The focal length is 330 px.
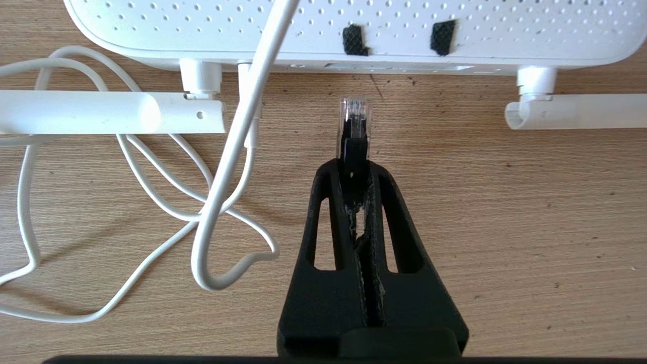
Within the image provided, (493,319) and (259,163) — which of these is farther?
(493,319)

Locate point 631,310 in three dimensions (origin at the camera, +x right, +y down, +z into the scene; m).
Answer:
(0.187, 0.076, 0.196)

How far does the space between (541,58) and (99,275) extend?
0.208 m

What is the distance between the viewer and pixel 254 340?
16.7 centimetres

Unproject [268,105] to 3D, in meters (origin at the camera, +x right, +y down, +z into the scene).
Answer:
(-0.025, -0.036, 0.145)

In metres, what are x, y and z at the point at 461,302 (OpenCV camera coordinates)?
(0.076, 0.064, 0.179)

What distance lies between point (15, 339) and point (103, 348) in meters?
0.038

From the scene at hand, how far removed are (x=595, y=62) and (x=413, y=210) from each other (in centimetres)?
9.4

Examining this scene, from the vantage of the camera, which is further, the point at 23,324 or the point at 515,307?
the point at 515,307

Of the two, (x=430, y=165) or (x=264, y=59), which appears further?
(x=430, y=165)

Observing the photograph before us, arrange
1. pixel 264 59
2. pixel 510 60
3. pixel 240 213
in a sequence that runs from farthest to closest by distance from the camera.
pixel 240 213, pixel 510 60, pixel 264 59

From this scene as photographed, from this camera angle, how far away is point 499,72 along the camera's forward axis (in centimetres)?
14.3

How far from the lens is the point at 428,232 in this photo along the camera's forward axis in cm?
16.8

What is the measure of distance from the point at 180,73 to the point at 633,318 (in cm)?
28.8

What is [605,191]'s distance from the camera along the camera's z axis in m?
0.177

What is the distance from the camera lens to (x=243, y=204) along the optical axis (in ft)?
0.501

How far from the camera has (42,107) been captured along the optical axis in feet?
0.358

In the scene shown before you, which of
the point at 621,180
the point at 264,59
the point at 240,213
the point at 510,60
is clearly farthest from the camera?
the point at 621,180

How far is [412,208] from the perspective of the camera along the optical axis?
164 millimetres

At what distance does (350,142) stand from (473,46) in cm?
5.6

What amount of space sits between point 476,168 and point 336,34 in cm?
10.1

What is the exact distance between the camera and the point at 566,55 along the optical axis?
4.76 inches

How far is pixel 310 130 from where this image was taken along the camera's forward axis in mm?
150
